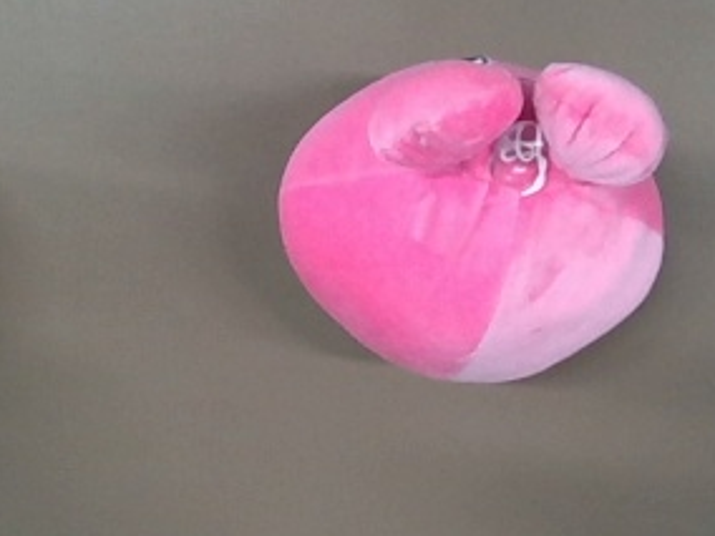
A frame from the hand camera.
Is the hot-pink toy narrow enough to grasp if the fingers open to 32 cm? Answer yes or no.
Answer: Yes
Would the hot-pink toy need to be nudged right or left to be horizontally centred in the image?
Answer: left
